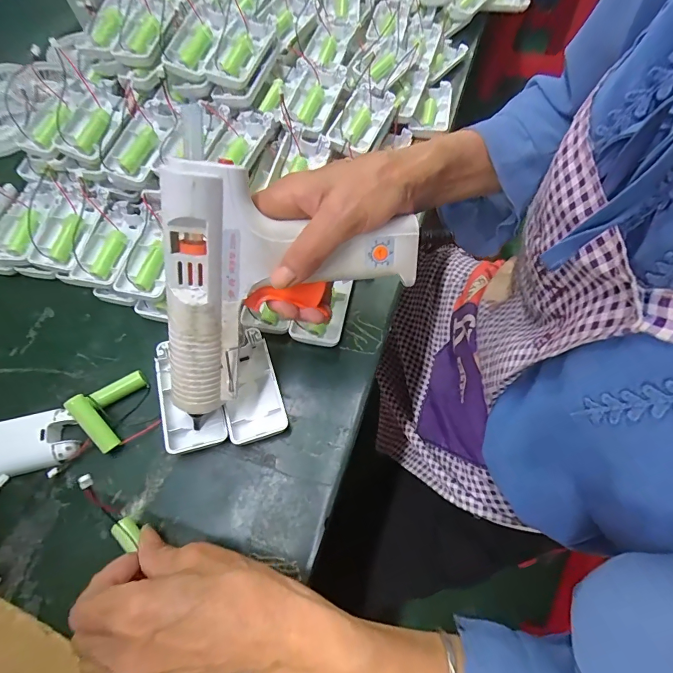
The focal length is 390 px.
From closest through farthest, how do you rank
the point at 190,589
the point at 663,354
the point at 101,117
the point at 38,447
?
the point at 663,354, the point at 190,589, the point at 38,447, the point at 101,117

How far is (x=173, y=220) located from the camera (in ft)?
0.746

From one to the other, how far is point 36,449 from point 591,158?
412 mm

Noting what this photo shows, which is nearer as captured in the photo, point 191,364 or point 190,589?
point 190,589

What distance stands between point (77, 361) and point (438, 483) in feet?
1.302

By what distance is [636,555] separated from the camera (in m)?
0.183

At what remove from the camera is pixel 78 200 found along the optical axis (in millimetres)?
392

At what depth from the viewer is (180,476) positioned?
0.301 metres

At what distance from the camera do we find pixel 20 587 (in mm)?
270

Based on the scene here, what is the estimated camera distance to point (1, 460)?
296 millimetres

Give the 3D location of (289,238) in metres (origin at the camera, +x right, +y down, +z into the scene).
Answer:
(-0.030, -0.062, 0.247)

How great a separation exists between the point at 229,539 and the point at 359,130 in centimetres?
39.5

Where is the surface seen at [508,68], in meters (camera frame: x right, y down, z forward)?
(0.635, -0.991, 1.444)

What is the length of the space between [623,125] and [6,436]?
0.449 meters

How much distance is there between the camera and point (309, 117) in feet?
1.291

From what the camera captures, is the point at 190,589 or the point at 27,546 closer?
the point at 190,589

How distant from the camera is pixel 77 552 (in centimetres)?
28.1

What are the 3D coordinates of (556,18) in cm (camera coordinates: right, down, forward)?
(79.7, -115.3, 141.6)

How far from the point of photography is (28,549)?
28.2 cm

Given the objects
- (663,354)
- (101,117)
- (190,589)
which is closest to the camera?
(663,354)

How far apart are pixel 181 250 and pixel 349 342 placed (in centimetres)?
16.3

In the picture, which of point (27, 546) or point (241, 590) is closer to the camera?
point (241, 590)

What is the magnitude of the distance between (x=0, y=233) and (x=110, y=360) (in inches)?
7.11
